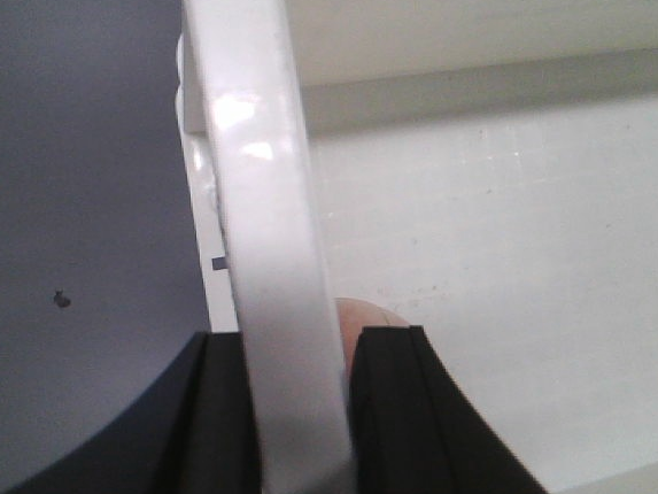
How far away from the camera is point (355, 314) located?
1.077ft

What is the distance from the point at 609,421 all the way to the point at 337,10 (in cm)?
29.8

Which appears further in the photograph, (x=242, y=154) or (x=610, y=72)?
(x=610, y=72)

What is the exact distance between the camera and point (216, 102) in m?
0.089

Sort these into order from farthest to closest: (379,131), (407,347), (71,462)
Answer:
1. (379,131)
2. (407,347)
3. (71,462)

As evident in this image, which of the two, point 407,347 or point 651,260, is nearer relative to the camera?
point 407,347

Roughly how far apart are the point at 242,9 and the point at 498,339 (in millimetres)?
293

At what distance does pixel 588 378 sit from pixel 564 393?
19mm

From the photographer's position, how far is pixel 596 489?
0.359 m

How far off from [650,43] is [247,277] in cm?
39.7

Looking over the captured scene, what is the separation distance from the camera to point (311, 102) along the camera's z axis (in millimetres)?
348

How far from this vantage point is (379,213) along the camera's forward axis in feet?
1.084

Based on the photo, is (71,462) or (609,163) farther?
(609,163)

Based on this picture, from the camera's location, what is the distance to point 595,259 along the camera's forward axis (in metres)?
0.362

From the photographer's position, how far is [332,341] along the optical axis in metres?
0.089

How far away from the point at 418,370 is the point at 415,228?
0.241 meters

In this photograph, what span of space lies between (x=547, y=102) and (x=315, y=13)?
0.653 ft

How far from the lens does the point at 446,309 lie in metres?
0.335

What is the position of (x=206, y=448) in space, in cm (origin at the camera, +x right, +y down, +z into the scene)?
(-1.8, 2.9, 8.1)

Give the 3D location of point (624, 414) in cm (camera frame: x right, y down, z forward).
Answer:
(18.2, 10.3, 36.1)

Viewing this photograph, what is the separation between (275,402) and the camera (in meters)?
0.087

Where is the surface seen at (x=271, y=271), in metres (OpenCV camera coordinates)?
(-0.009, 0.004, 0.089)

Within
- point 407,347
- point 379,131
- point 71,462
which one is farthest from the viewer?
point 379,131
